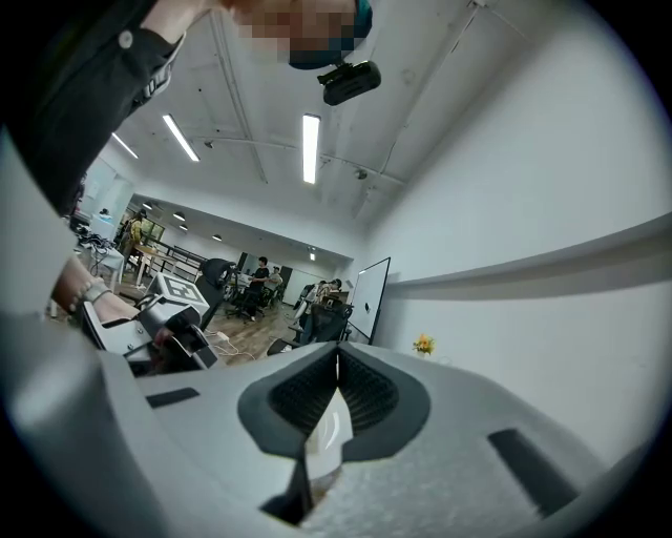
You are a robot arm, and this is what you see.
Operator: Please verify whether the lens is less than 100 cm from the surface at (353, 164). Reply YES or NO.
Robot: NO.
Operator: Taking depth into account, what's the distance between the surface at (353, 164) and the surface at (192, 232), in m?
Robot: Around 5.692 m.
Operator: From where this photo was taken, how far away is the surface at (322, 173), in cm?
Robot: Around 265.9 cm.
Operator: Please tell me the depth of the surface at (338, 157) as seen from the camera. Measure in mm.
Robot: Around 2126 mm.
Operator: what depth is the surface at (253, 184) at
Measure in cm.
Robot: Around 351.6 cm.
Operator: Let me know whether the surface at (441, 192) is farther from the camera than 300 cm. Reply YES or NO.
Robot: NO.
